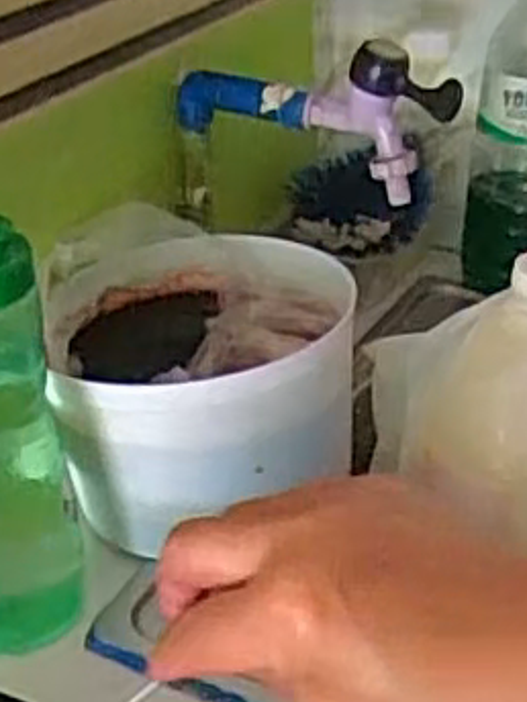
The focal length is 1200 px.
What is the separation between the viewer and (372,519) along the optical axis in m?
0.37

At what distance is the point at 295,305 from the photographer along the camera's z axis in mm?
781

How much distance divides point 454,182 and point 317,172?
0.469ft

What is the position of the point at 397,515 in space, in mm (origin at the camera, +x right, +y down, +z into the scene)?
(42, 52, 377)

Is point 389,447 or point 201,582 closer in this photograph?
point 201,582

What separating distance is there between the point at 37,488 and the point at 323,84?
481 millimetres

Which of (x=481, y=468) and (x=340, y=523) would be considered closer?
(x=340, y=523)

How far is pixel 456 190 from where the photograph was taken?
1.05 metres

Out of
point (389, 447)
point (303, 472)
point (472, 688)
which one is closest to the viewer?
point (472, 688)

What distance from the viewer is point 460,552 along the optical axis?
37.2cm

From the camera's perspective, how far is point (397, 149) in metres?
0.81

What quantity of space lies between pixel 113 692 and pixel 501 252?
550mm

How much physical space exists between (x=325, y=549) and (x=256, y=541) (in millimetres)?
23

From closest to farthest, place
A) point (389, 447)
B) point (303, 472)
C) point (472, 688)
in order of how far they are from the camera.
1. point (472, 688)
2. point (303, 472)
3. point (389, 447)

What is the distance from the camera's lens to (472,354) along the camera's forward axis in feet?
2.61

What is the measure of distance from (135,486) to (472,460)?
22.5 cm

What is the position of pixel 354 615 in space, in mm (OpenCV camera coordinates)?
(27, 77, 349)

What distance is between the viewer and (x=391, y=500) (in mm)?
383

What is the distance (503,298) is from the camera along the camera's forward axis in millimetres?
786

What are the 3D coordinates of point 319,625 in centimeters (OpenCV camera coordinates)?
(1.7, 8.0, 34.9)

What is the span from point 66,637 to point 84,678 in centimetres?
3.1

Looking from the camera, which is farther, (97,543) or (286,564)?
(97,543)

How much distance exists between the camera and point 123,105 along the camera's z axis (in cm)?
84.1
